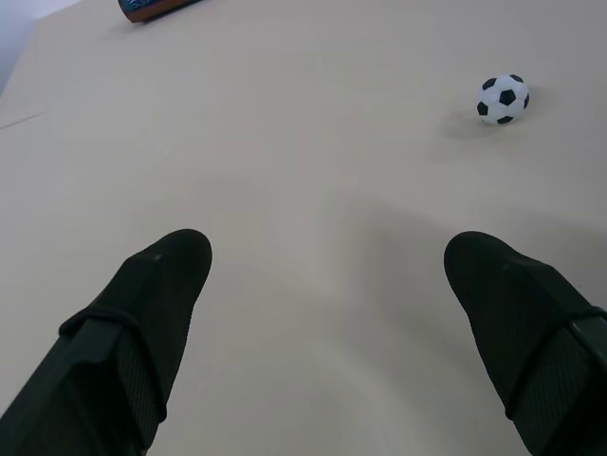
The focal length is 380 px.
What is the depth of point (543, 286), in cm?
6.8
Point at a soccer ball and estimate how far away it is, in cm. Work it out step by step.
Location: (505, 94)
Opposite edges: (480, 99), (528, 99)
Apparent span = 528 - 480 = 48 px
Physical span ≈ 2.3 cm
Distance = focal length × physical span / apparent span = 380 × 2.3 / 48 = 18.2 cm
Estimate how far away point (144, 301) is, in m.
0.066
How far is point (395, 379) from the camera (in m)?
0.116
